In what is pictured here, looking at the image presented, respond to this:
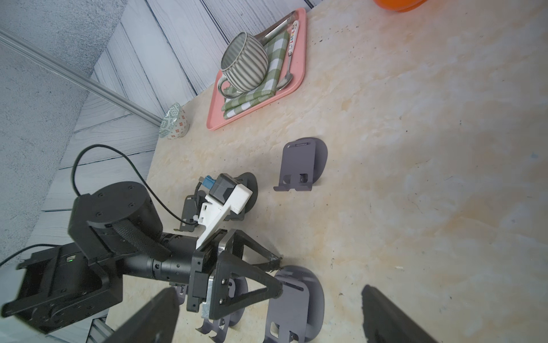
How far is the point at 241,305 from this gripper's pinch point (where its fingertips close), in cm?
14.2

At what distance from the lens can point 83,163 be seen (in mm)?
635

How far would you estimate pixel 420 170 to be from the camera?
0.216 metres

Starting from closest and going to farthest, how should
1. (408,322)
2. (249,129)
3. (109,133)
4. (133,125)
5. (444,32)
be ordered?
1. (408,322)
2. (444,32)
3. (249,129)
4. (109,133)
5. (133,125)

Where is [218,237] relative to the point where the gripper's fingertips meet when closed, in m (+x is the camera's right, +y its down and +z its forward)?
(-0.068, 0.017, 0.156)

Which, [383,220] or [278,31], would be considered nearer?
[383,220]

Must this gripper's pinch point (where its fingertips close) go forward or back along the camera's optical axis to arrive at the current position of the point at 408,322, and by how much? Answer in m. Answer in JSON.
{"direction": "back", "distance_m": 0.026}

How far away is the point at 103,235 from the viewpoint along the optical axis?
0.603ft

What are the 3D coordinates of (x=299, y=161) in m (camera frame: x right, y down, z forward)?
(0.046, -0.030, 0.301)

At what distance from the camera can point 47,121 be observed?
1.934 ft

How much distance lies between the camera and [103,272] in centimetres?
20.1

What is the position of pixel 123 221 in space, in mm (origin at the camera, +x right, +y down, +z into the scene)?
(-136, 34, 178)

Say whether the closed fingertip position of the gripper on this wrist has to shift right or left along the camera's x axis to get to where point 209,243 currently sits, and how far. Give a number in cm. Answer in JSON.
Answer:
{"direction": "left", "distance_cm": 7.5}

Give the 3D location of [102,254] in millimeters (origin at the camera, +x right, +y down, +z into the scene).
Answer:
(-173, 69, 197)

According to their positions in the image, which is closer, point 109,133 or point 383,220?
point 383,220

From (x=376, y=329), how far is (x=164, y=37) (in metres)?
0.715

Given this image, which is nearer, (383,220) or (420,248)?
(420,248)

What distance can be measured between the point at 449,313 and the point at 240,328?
0.852 ft

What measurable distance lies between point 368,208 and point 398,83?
16.4cm

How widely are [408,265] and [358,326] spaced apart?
0.082 metres

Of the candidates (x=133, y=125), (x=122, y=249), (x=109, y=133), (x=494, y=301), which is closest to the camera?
(x=494, y=301)

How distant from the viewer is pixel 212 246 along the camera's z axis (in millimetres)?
233

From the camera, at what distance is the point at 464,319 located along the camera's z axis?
165 mm

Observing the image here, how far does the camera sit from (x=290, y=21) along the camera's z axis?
1.418ft

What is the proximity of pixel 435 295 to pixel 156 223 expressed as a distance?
290 mm

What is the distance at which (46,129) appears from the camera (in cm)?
58.6

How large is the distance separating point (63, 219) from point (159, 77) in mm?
511
